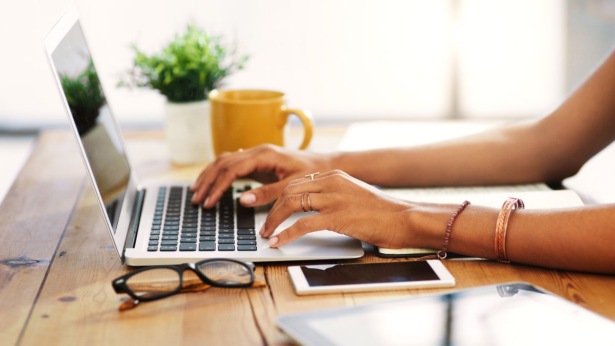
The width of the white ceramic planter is fifty-eight millimetres.
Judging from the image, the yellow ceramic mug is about one hundred twenty-one millimetres long.
